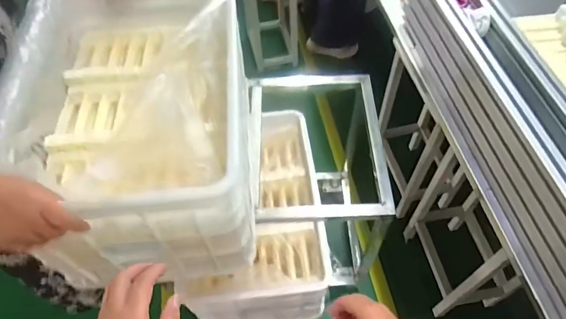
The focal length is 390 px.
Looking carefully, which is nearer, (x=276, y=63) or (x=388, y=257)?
(x=388, y=257)

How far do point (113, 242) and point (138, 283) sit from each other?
10.22 inches

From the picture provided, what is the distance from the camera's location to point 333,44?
1920 millimetres

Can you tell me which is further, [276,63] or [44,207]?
[276,63]

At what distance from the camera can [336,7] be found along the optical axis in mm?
1847

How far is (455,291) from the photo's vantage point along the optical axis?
111.3 cm

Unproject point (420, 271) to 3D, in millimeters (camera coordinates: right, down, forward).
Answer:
(460, 374, 1316)

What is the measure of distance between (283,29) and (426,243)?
1217mm

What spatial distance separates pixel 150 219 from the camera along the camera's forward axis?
1.756ft

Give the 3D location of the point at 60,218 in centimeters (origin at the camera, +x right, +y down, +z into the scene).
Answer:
(-27.0, 7.2, 47.8)

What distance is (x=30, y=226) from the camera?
463mm

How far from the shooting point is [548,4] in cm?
104.9

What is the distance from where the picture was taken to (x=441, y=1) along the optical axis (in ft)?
2.32

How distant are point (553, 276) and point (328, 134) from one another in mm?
1190

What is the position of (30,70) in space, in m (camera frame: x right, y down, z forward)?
(-0.412, -0.145, 0.641)

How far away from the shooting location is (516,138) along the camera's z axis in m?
0.56

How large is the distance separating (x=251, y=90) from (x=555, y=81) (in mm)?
638

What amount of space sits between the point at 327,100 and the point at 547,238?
1.23 meters

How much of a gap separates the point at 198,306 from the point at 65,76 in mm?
614

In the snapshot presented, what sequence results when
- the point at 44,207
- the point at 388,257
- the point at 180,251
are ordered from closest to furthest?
1. the point at 44,207
2. the point at 180,251
3. the point at 388,257

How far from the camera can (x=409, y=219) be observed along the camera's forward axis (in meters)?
1.39

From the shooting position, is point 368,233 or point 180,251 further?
point 368,233

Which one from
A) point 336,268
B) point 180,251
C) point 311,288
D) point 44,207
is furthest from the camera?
point 336,268
